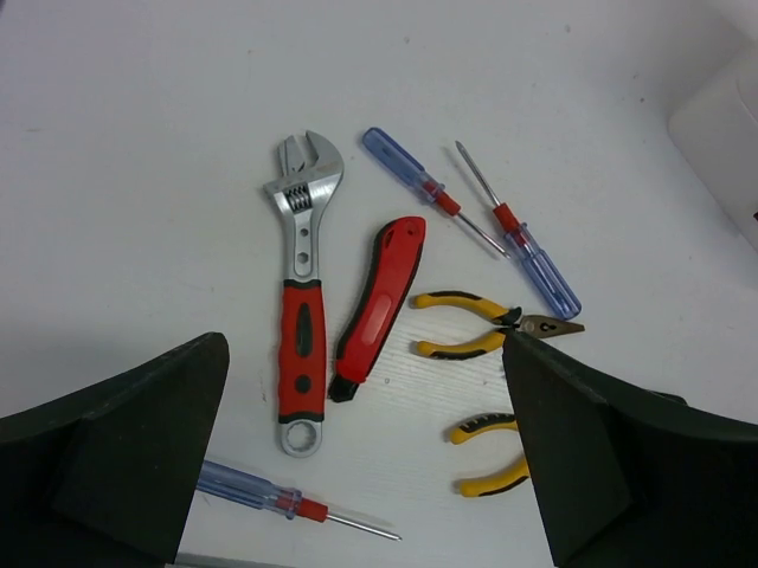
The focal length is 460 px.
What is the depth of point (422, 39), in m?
0.429
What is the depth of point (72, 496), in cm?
7.6
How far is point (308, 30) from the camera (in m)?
0.403
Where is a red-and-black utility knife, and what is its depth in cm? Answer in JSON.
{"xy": [398, 243], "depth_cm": 36.9}
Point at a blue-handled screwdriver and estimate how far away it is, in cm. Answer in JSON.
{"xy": [538, 265], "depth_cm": 40.4}
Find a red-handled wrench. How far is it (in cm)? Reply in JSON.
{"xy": [301, 194], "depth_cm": 36.4}
